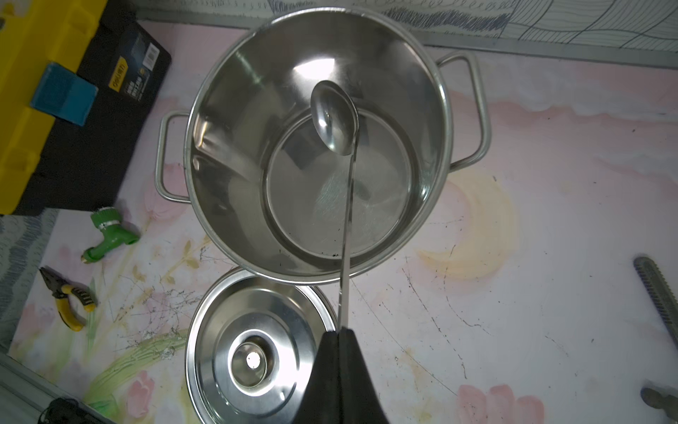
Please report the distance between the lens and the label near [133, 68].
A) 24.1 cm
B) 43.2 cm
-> B
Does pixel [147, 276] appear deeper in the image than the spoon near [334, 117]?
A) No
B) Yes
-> B
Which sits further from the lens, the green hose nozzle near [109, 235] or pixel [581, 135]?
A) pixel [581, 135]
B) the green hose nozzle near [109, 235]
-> B
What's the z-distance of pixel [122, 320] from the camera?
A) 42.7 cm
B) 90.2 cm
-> A
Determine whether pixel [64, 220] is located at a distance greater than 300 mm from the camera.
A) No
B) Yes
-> B
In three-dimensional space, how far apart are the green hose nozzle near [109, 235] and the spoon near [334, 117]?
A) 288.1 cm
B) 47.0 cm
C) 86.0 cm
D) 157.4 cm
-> B
